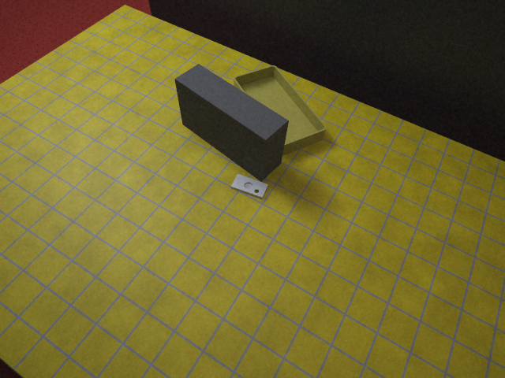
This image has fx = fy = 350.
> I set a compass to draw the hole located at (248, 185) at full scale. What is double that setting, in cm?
2 cm
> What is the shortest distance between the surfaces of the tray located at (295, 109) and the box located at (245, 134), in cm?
2 cm
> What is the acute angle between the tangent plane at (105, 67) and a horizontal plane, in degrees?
0 degrees
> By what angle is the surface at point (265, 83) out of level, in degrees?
1 degree
